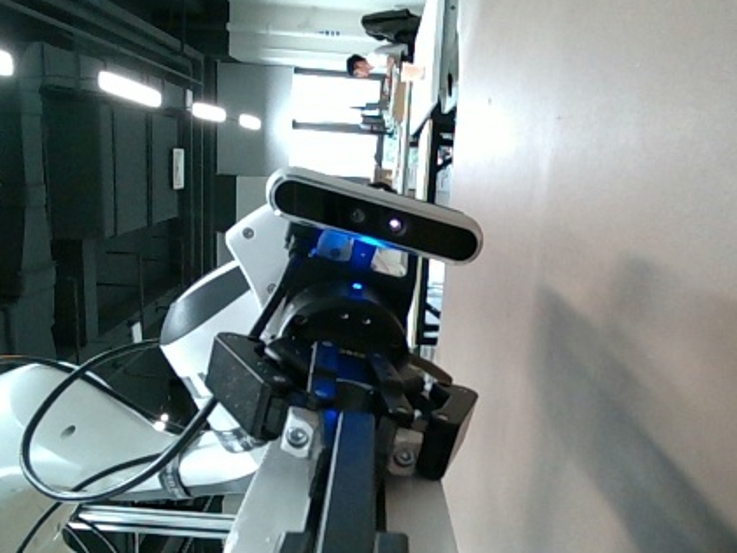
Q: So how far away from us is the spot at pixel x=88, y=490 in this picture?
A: 530mm
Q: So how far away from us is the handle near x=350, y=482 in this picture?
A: 179mm
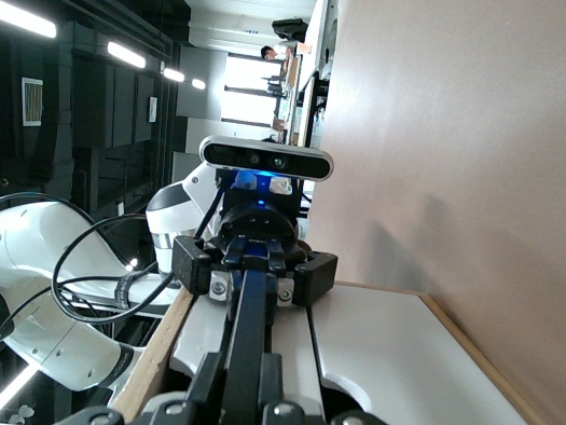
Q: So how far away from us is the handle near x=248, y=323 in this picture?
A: 180mm
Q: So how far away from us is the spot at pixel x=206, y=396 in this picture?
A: 126mm
